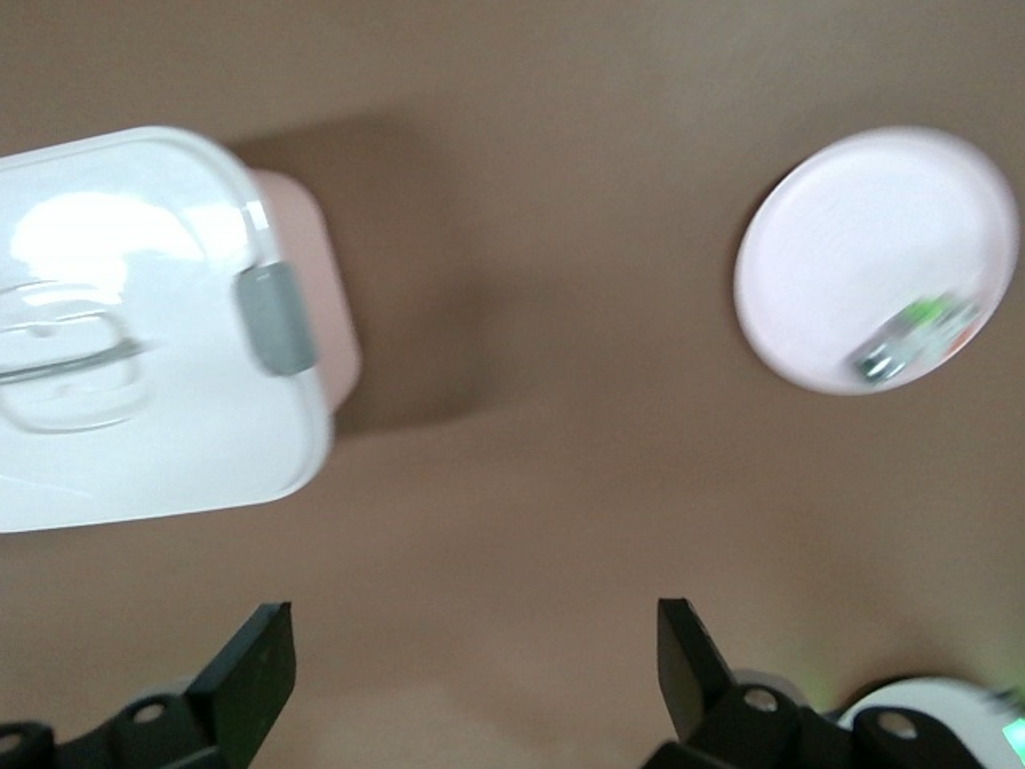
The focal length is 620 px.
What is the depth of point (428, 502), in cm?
57.7
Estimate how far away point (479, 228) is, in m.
0.488
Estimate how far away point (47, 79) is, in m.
0.491
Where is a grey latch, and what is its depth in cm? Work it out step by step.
Location: (273, 305)
Edge pixels: (259, 267), (293, 374)
Size in pixels = sqrt((293 - 259)^2 + (374 - 267)^2) = 112 px
True size: about 6.6 cm
Distance from the camera = focal length * true size / size in pixels = 620 * 6.6 / 112 = 36.5 cm
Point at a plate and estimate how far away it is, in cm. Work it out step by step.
Location: (894, 217)
Edge pixels: (790, 173), (962, 346)
Size in pixels = sqrt((962 - 790)^2 + (346 - 173)^2) = 244 px
True size: about 17.9 cm
Distance from the camera = focal length * true size / size in pixels = 620 * 17.9 / 244 = 45.5 cm
